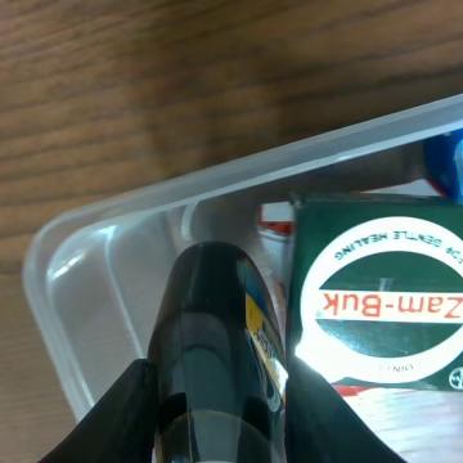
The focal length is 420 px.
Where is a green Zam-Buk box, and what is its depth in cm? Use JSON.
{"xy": [392, 287], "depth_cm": 12.8}
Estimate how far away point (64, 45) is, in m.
0.188
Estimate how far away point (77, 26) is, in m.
0.184
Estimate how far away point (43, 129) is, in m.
0.200
